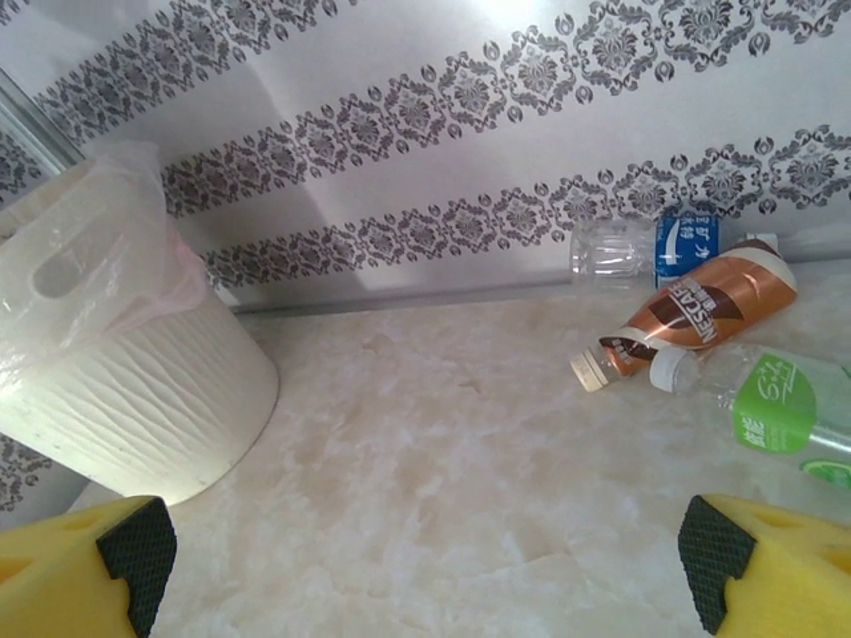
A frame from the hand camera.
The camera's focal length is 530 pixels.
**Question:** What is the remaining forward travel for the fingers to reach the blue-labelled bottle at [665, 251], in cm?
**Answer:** Around 34.0 cm forward.

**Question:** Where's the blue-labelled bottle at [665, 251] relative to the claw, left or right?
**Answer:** Right!

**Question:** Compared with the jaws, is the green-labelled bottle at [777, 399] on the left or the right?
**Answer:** Right, I think.

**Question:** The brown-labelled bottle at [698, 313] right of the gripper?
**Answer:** yep

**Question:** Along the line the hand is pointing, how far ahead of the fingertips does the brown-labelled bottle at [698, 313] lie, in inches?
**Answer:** The brown-labelled bottle at [698, 313] is 10.6 in ahead.

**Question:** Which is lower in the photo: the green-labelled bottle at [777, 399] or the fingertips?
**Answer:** The fingertips are lower in the photo.

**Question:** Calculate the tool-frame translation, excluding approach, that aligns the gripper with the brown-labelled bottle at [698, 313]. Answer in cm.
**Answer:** The in-plane displacement from the gripper axis to the brown-labelled bottle at [698, 313] amounts to 19.6 cm right and 8.2 cm down.

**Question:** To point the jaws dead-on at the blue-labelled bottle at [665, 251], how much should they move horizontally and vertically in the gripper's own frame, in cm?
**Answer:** The in-plane displacement from the gripper axis to the blue-labelled bottle at [665, 251] amounts to 19.7 cm right and 5.9 cm down.

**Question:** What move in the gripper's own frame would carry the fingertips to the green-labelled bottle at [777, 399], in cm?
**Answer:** You'd move 20.1 cm right, 9.5 cm down and 17.9 cm forward.

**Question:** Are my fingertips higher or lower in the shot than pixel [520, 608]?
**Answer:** In the shot, the fingertips appear higher than pixel [520, 608].

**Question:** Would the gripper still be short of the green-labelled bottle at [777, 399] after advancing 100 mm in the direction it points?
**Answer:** yep

